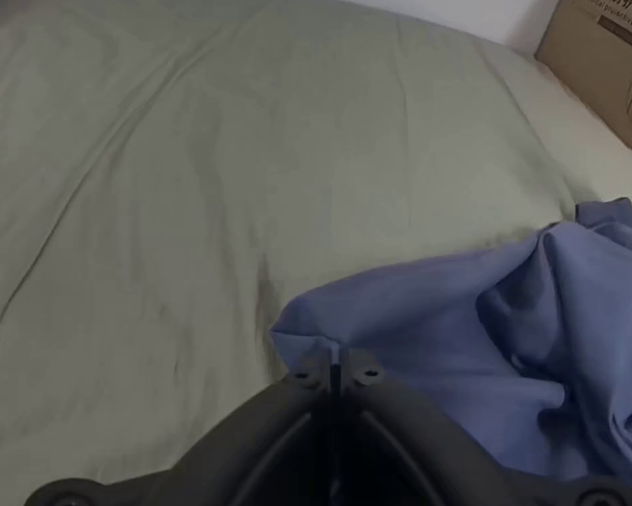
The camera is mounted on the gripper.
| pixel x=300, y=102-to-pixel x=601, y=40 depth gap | 27.6 centimetres. |
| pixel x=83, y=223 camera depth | 23.6 centimetres. |
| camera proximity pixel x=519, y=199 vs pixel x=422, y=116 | Pixel x=519, y=199. |
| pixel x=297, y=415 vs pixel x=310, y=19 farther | Pixel x=310, y=19. |
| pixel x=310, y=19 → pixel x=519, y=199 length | 50.7 centimetres. |
